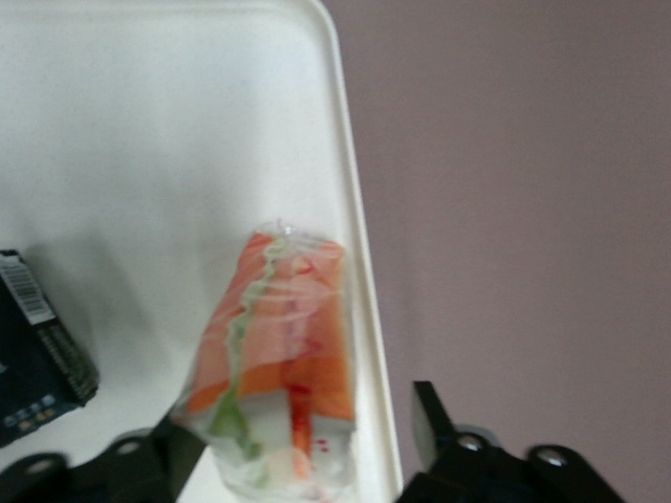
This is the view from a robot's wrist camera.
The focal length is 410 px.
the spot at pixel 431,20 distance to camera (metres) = 0.235
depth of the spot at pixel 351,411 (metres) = 0.108
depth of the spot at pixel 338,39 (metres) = 0.222
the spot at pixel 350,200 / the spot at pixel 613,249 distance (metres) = 0.181
